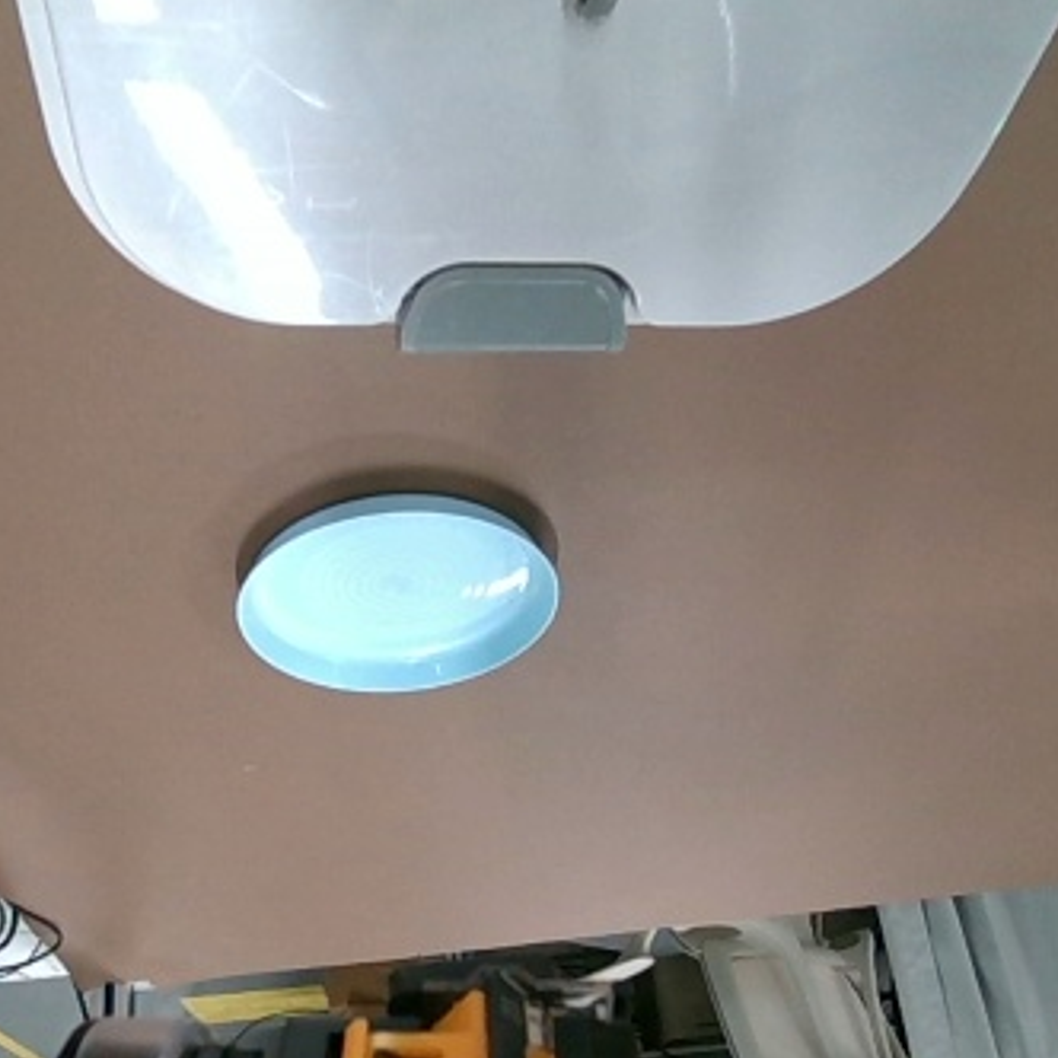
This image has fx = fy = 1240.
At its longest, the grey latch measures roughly 6.5 centimetres.
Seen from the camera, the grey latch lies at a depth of 33.9 centimetres.
